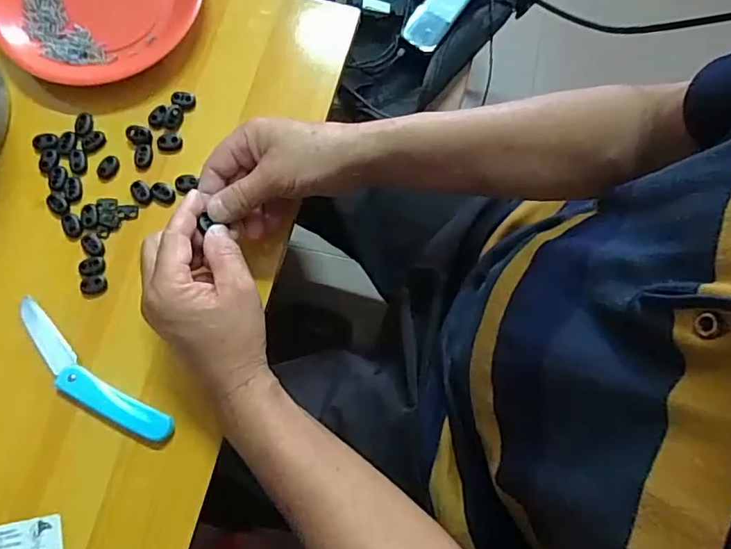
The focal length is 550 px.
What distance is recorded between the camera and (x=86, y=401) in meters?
0.432

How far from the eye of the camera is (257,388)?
1.207ft

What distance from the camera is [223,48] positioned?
0.488 m

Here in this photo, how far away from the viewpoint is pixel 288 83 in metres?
0.503

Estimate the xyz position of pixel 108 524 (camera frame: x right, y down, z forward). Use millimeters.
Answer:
(-200, 193, 431)

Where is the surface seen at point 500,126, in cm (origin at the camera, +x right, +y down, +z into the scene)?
(9.9, -10.9, 40.2)

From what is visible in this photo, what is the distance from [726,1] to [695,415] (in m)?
1.311

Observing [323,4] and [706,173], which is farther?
[323,4]

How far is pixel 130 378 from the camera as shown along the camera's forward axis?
44.3cm

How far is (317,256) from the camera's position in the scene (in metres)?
1.000

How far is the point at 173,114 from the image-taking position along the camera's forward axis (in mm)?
477

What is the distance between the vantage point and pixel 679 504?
22.4 cm

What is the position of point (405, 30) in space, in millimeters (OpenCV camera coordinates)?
(55, -340, 748)

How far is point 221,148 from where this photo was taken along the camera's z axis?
40.7cm

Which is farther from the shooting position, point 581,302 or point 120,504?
point 120,504

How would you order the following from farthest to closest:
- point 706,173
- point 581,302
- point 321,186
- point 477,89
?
point 477,89
point 321,186
point 581,302
point 706,173

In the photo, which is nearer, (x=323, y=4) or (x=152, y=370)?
(x=152, y=370)

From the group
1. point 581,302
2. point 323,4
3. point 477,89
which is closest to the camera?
point 581,302

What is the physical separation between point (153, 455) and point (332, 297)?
55.3cm

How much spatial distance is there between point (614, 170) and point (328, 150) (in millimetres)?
208

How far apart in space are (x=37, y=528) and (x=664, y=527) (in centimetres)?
43.4

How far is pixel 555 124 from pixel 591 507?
258 millimetres

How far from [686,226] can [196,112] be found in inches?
15.40
